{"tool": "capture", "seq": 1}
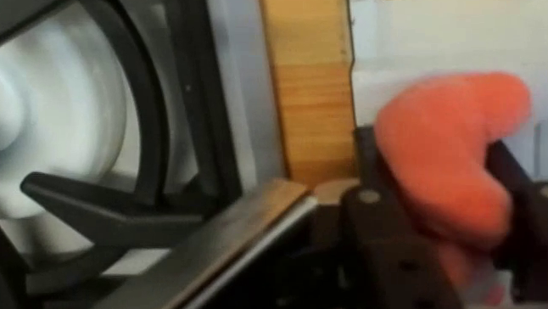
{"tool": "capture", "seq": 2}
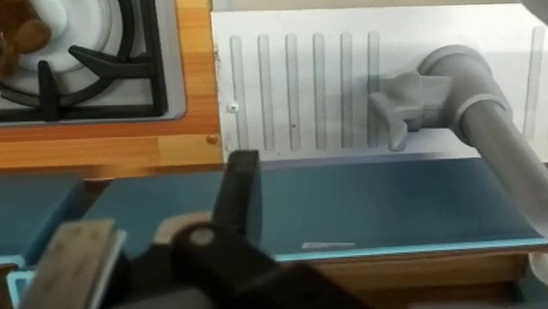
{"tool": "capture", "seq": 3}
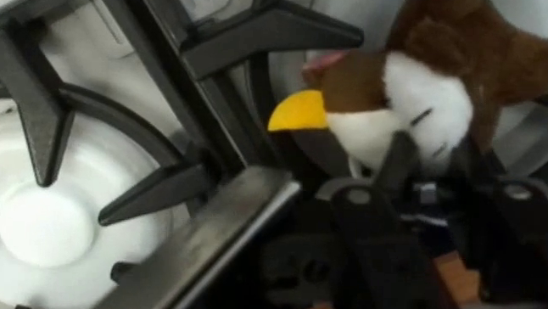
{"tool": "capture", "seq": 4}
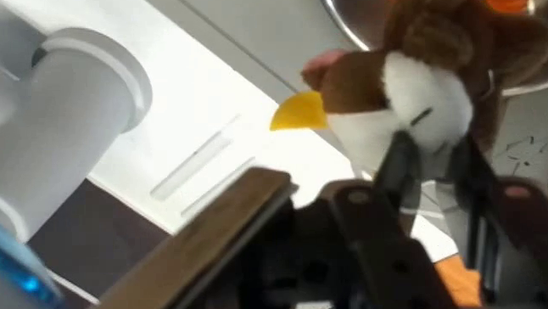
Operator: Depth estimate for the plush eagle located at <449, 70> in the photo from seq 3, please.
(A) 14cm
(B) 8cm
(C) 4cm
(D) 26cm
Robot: A
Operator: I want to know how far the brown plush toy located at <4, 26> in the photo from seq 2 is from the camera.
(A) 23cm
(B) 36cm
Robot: B
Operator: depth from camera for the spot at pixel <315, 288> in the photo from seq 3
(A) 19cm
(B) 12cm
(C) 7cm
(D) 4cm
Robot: B
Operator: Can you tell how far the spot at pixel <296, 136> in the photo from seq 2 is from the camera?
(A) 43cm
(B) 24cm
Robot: A
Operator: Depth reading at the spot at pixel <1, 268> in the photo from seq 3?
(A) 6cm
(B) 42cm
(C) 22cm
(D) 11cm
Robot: C
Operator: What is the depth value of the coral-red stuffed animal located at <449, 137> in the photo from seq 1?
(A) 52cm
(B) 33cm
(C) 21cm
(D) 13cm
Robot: D
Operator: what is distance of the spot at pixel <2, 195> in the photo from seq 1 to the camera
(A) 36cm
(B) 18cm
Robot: B
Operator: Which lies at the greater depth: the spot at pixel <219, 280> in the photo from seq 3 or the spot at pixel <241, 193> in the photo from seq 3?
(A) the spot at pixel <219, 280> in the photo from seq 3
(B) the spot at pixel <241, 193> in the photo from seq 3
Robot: B
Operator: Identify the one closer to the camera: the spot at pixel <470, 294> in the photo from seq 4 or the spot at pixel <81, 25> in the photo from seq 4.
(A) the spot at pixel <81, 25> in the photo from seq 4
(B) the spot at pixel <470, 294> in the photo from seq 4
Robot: B
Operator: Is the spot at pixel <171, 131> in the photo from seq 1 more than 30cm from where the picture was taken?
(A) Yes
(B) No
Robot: B
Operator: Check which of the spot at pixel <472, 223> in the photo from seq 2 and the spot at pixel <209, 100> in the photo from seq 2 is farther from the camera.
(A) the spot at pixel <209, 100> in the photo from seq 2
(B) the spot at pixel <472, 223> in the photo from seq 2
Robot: A
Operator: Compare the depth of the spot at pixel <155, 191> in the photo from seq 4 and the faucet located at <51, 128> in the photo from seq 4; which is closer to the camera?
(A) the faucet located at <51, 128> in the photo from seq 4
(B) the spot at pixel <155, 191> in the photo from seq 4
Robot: A
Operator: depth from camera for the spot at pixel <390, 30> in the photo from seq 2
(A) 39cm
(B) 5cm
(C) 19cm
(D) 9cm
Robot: A
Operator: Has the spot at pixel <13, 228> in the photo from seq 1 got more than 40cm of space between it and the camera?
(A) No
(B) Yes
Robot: A
